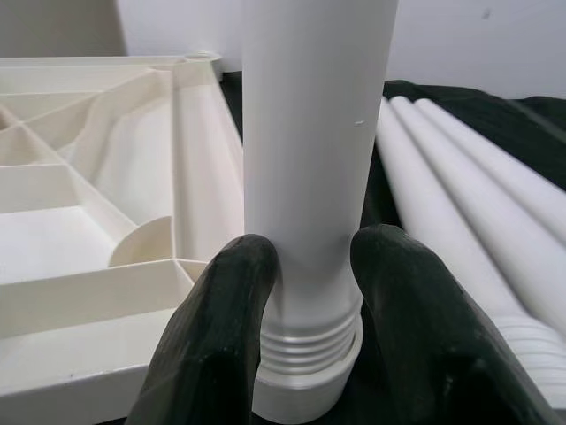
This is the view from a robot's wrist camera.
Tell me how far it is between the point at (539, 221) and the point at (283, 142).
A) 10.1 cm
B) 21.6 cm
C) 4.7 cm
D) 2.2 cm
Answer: B)
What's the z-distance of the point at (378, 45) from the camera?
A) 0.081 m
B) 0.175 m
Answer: A)
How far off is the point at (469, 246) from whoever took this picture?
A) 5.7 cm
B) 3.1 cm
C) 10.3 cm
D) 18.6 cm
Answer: D)
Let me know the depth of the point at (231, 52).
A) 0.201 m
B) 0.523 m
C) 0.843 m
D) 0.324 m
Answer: B)
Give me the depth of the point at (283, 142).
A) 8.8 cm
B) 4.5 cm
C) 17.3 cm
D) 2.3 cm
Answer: A)
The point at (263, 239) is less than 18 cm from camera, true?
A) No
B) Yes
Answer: B)
